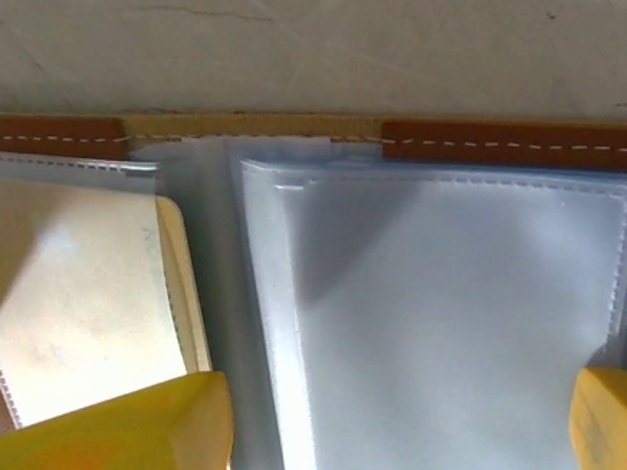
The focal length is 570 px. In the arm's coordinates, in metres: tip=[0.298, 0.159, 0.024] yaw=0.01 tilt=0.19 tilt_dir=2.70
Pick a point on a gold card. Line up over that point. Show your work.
Gold card: pixel (66, 288)
Going straight down, the gripper lands at: (406, 379)
Offset right in the image ≈ -0.063 m
Offset up in the image ≈ 0.013 m
Image right, in the arm's axes = (cos(yaw), sin(yaw)) = (cos(0.01), sin(0.01)) = (1.000, 0.010)
Image up, in the arm's axes = (-sin(yaw), cos(yaw)) = (-0.010, 1.000)
Move = offset right × image right + offset up × image up = -0.063 × (1.000, 0.010) + 0.013 × (-0.010, 1.000) = (-0.063, 0.012) m
Target = tip + move = (0.298, 0.159) + (-0.063, 0.012) = (0.235, 0.171) m
Distance to move = √((-0.063)² + 0.012²) = 0.064 m
Lined up already (within 0.02 m)? 0.064 ≥ 0.02, so no
